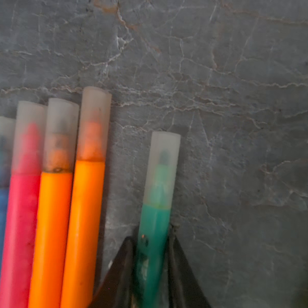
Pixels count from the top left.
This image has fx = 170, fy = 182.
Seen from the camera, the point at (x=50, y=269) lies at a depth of 8.6 cm.
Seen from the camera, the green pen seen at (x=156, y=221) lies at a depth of 8.7 cm.
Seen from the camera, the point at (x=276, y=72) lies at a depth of 10.0 cm.
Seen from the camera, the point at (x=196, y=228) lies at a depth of 10.0 cm.
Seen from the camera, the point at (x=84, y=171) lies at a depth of 8.6 cm.
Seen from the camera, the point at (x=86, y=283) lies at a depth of 9.0 cm.
